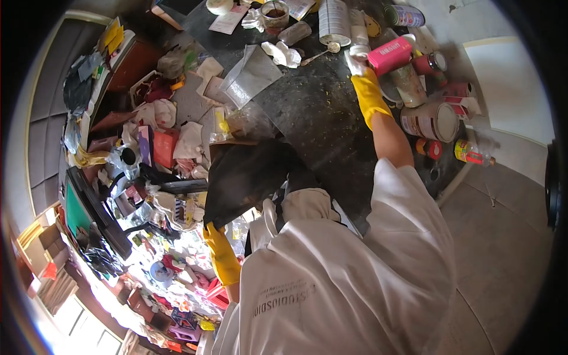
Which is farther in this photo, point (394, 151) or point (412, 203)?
point (394, 151)

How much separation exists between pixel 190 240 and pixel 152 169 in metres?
0.837

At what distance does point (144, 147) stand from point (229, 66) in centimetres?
112.9

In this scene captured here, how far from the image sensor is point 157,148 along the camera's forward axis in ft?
3.808

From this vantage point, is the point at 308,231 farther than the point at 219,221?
No

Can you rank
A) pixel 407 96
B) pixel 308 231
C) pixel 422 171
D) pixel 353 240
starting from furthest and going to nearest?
pixel 422 171, pixel 407 96, pixel 308 231, pixel 353 240

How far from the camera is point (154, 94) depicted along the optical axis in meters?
1.012

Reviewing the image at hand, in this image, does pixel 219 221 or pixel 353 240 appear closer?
pixel 353 240

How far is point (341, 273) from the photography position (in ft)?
0.616

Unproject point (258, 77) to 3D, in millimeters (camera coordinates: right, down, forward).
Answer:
(-79, -347, 503)

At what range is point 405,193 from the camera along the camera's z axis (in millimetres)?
194

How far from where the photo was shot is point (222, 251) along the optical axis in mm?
491

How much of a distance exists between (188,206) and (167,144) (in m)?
0.543

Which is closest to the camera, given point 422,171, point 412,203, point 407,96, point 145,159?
point 412,203

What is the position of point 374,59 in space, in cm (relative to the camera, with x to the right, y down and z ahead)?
(26.9, -37.4, 39.3)

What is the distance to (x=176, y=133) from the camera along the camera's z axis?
1138 mm

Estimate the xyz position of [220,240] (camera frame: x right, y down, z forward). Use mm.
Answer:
(-188, 164, 508)

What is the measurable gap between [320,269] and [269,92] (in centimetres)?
51.8

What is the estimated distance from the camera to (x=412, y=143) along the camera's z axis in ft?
1.876

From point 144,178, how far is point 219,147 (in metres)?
0.893

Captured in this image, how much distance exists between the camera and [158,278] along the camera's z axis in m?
1.541

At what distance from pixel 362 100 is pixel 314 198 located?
29.4 centimetres

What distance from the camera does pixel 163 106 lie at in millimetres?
1116
